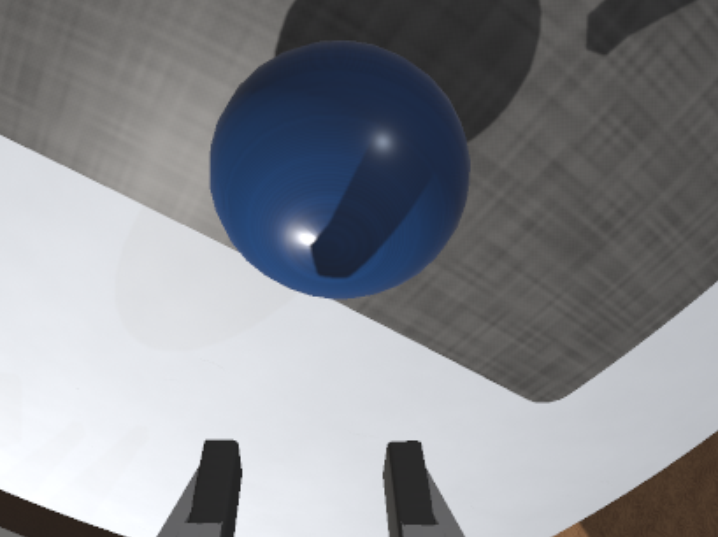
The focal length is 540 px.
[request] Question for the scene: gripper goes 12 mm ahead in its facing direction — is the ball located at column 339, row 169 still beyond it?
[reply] Yes.
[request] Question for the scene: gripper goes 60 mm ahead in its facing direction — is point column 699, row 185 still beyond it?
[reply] Yes.
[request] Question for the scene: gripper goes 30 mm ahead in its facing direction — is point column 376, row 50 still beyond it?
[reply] Yes.
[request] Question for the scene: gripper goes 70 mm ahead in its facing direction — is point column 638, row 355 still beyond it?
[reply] Yes.
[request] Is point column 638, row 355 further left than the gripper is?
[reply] No.
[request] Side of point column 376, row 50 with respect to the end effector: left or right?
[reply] Right.
